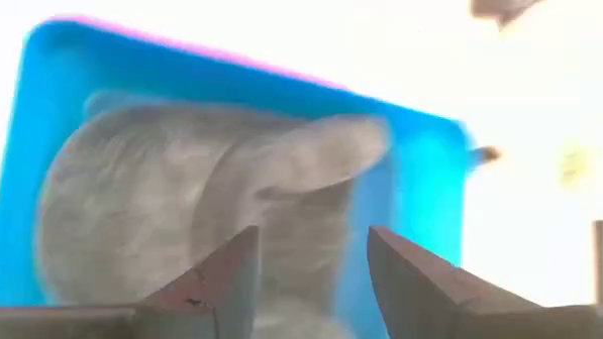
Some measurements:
| fingertip plane to the dark grey hat located at <189, 202> | 7.9 cm. |
| required lateral move for the dark grey hat located at <189, 202> | Left. |
